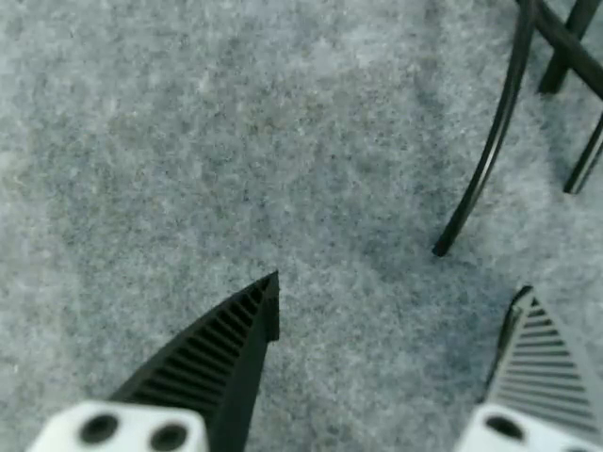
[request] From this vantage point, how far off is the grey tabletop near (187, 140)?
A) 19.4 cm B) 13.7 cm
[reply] B) 13.7 cm
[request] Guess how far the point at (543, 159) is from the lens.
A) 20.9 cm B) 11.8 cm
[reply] B) 11.8 cm
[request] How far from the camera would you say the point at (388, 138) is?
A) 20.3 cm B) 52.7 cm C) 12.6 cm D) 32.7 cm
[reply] C) 12.6 cm
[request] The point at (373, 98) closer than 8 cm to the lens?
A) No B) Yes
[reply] A) No
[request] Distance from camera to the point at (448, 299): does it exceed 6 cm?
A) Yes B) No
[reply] A) Yes
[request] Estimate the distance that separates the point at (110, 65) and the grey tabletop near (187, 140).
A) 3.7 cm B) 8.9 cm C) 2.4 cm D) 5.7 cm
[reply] A) 3.7 cm
